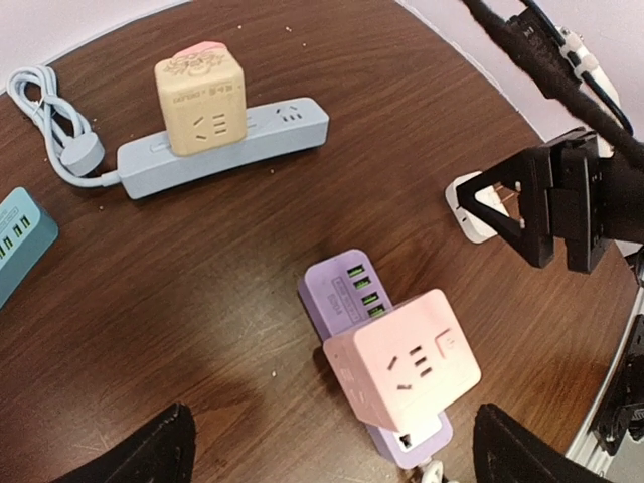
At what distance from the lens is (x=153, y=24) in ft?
1.02

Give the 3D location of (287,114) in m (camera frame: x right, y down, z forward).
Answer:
(-0.036, -0.114, 0.264)

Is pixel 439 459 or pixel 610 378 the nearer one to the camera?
pixel 439 459

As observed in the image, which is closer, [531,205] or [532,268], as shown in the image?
[531,205]

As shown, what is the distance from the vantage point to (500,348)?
27.5 centimetres

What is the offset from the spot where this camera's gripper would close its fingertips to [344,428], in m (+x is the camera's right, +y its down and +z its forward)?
(0.009, 0.076, 0.131)

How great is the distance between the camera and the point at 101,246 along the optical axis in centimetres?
22.4

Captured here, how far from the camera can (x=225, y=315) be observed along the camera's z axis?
0.763 ft

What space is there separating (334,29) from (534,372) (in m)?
0.45

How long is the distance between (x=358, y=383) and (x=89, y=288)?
20.7 cm

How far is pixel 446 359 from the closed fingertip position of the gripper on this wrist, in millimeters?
93

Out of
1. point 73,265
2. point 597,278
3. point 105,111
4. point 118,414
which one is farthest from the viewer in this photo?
point 597,278

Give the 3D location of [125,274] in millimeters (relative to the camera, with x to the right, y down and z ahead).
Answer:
(-155, 17, 223)

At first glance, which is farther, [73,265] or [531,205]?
[73,265]

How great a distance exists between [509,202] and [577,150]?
0.22 metres

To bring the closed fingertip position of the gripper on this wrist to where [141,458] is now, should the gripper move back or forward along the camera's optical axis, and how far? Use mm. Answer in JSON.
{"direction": "back", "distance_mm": 31}

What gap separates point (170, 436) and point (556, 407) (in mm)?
352

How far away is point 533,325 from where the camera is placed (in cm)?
29.2

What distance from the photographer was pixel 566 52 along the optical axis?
5.00 inches

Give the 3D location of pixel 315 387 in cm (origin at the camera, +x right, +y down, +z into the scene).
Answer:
(-1.1, 9.8, 23.0)

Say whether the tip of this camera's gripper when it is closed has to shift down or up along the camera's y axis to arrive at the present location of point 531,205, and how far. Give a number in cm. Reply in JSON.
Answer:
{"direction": "up", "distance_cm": 7.7}

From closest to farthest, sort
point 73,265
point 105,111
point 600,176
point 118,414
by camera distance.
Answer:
point 600,176
point 118,414
point 73,265
point 105,111

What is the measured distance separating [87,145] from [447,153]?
0.34 meters

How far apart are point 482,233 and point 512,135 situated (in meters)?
0.19

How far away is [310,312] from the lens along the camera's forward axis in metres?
0.23

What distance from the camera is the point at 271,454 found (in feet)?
0.68

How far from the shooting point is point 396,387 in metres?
0.15
